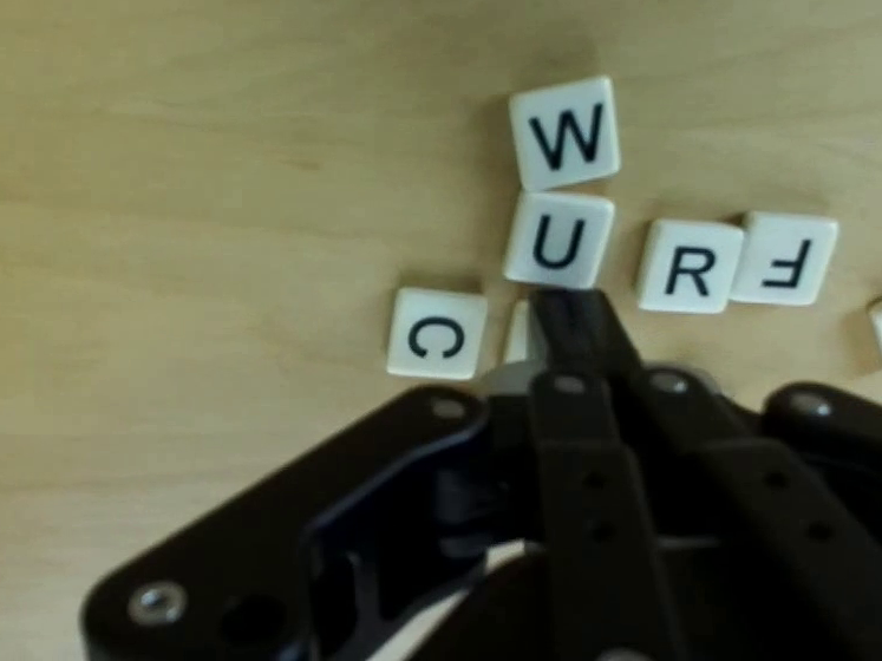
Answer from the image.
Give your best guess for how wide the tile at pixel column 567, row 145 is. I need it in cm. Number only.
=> 1.9
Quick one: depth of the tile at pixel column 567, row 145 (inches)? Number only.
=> 6.3
